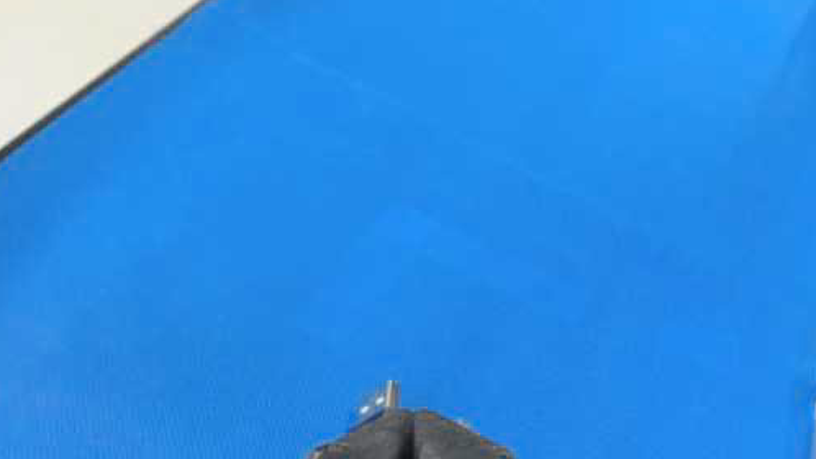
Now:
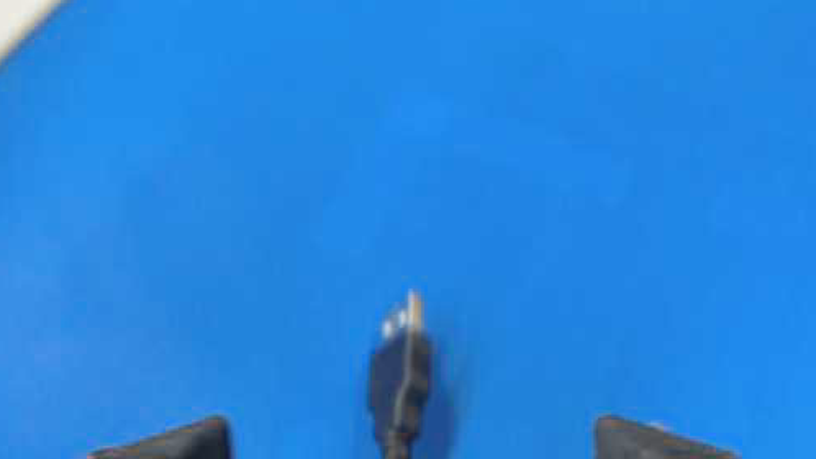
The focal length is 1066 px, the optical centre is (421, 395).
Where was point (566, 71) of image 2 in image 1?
[557, 209]
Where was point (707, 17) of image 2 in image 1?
[685, 177]
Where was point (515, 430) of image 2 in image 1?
out of view
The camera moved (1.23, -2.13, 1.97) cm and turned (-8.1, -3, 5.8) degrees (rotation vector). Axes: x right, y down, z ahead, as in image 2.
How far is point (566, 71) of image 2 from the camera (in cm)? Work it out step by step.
Match in image 1: (557, 209)
Lens distortion: small
Without the rotation = (557, 209) rotated by (8.1, 3, -5.8) degrees = (592, 30)
Disparity in y = 30 - 71 = -41 px
Pixels from centre = 30 - 395 = -365 px
Depth = (focal length * move down - pixels from centre * move ahead) / disparity = (1066 * (-2.13) - (-365) * 1.97) / (-41) = (-2270.58 - (-719.05)) / (-41) = -1551.53 / (-41) = 37.8 cm
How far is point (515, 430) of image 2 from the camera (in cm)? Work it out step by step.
Match in image 1: out of view, so can't triangulate
Depth ≈ 30.7 cm
